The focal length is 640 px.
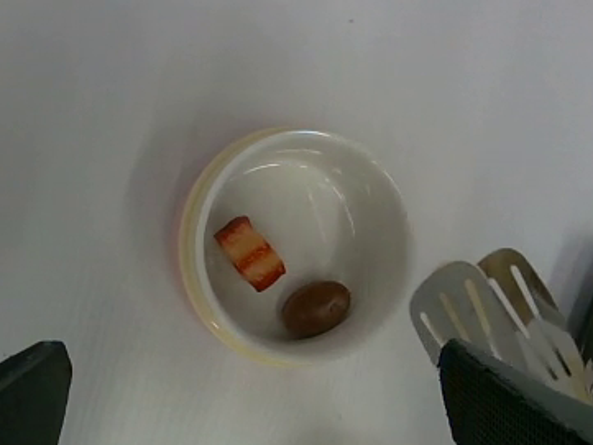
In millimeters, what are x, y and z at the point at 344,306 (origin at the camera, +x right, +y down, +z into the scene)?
(23, 42, 322)

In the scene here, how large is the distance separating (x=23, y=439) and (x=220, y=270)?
0.674 ft

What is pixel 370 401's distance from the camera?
0.36 meters

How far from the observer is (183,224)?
11.77 inches

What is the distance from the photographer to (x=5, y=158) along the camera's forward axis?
0.988 feet

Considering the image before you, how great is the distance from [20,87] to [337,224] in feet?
0.57

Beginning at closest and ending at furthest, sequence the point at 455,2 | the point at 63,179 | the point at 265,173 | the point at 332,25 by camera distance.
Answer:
the point at 63,179 → the point at 265,173 → the point at 332,25 → the point at 455,2

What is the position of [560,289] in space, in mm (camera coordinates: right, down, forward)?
(166, 43, 416)

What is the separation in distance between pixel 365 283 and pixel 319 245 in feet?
0.10

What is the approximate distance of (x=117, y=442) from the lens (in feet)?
1.03

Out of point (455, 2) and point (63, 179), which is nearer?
point (63, 179)

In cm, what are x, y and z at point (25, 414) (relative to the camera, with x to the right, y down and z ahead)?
(-5.3, 3.7, 11.8)

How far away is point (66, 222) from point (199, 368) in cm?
10.1

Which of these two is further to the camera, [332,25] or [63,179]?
[332,25]

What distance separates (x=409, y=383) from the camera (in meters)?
0.38

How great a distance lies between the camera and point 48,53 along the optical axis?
0.31 metres

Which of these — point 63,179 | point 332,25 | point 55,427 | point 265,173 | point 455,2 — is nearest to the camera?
point 55,427

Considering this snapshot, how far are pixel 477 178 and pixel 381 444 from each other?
167 mm

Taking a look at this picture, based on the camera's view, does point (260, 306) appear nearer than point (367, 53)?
Yes

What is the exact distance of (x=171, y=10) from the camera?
1.096ft

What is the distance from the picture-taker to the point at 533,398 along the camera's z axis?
0.11 metres

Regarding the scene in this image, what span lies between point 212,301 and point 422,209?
156 millimetres

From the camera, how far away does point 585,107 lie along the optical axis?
42.8 cm
